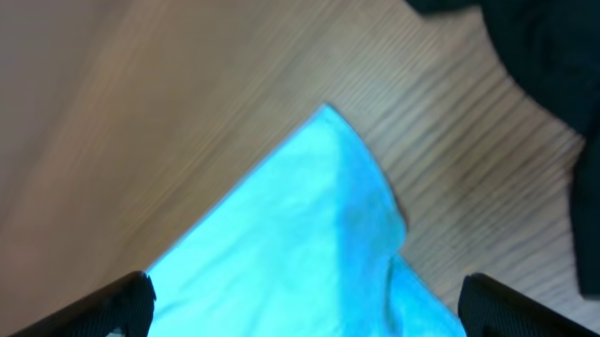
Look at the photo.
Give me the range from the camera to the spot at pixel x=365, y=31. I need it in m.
0.242m
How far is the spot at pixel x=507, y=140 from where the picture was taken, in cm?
21.8cm
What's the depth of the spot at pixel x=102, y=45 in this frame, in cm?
33.1cm
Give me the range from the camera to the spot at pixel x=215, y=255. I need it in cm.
31.0cm
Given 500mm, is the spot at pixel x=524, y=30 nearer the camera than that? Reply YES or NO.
YES
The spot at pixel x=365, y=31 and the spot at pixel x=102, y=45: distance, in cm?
26.2cm
